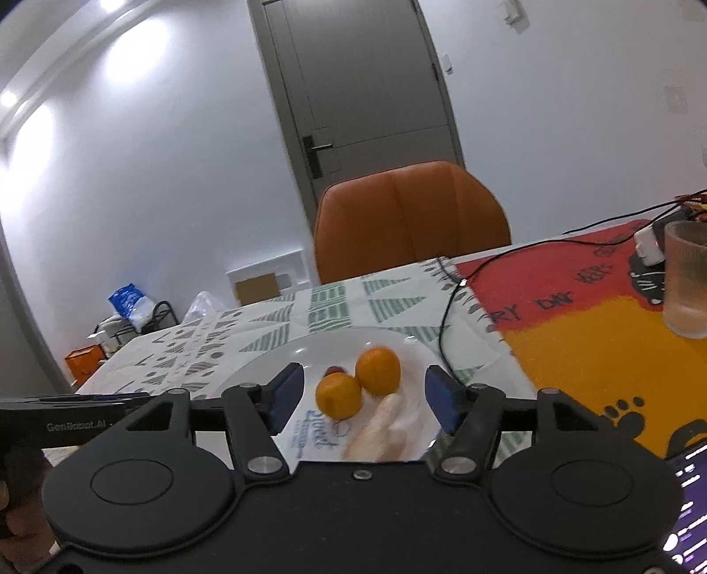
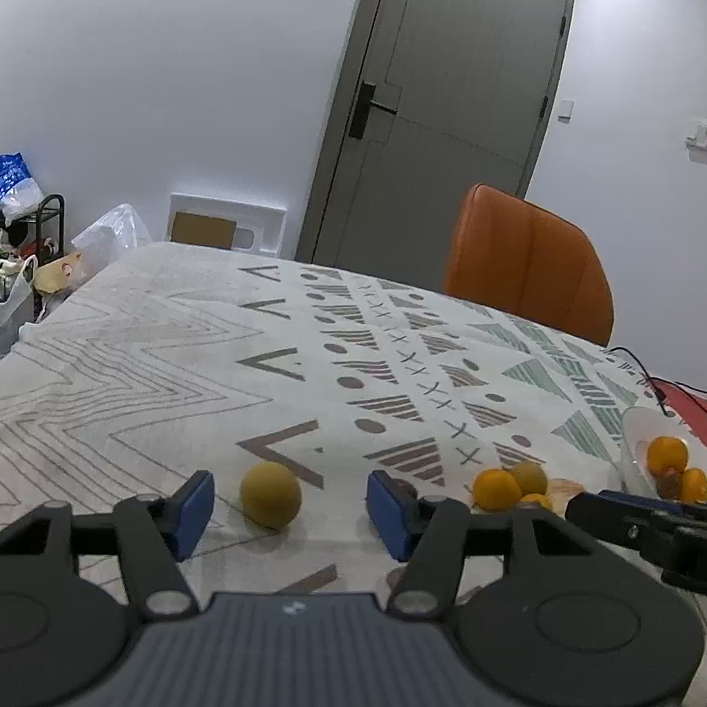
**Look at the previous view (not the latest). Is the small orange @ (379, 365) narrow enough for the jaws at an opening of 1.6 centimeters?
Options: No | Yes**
No

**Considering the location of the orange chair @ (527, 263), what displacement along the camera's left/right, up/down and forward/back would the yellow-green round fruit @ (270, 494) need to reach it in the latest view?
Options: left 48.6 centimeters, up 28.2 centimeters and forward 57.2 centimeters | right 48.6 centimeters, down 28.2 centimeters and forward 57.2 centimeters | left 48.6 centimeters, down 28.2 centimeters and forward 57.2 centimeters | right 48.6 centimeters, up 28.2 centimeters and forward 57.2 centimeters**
right 48.6 centimeters, up 28.2 centimeters and forward 57.2 centimeters

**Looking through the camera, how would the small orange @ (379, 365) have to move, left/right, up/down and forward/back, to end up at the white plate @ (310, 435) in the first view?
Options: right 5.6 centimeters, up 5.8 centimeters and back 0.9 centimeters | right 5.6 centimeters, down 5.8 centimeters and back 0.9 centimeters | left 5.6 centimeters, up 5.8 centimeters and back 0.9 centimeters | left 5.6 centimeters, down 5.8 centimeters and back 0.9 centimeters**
left 5.6 centimeters, down 5.8 centimeters and back 0.9 centimeters

